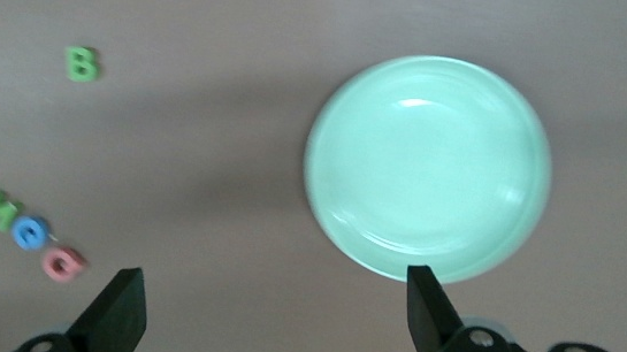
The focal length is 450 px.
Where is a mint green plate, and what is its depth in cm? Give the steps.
Pixel: (429, 157)
Endpoints: (305, 169), (549, 169)
Size in pixels = 549 - 305 = 244 px
Real size ≈ 20.2 cm
Depth = focal length × real size / size in pixels = 450 × 20.2 / 244 = 37.3 cm
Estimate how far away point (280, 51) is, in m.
0.396
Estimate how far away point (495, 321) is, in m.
0.412
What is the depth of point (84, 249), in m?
0.438
